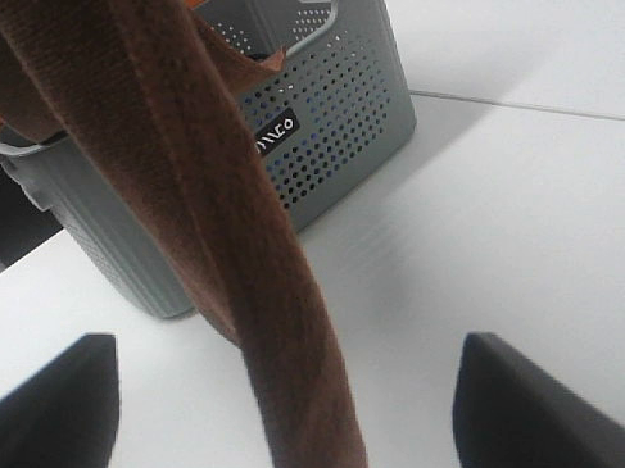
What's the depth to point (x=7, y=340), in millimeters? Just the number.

602

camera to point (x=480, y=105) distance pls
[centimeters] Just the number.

56.9

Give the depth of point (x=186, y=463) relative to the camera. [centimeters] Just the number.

38.7

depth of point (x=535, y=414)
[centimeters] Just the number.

9.2

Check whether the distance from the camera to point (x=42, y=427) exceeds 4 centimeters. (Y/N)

Y

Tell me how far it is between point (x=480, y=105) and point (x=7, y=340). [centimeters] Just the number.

48.6

